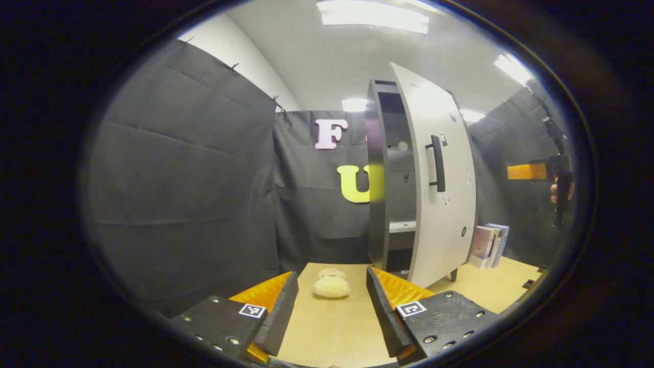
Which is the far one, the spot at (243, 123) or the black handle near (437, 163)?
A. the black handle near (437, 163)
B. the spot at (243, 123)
B
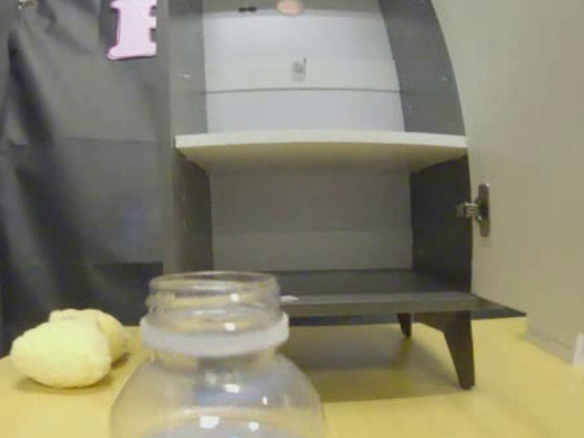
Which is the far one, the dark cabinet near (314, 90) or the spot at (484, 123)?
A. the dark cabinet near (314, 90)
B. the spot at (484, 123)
A
